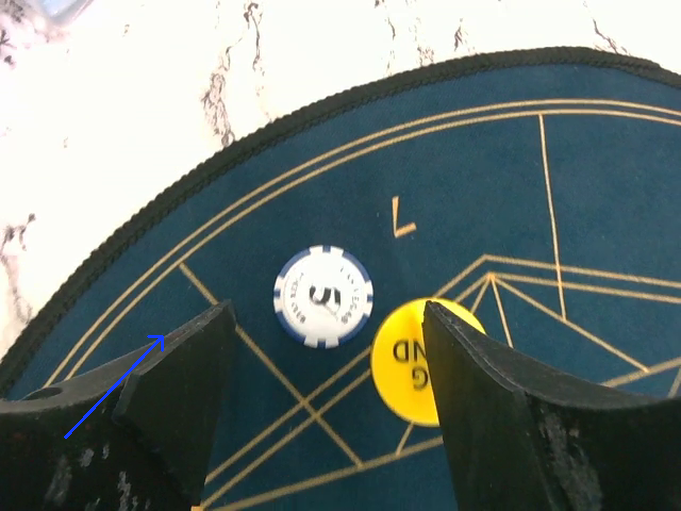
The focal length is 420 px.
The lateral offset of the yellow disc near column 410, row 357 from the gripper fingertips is 3.3 cm to the right.
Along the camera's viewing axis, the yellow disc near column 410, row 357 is 16.8 cm out.
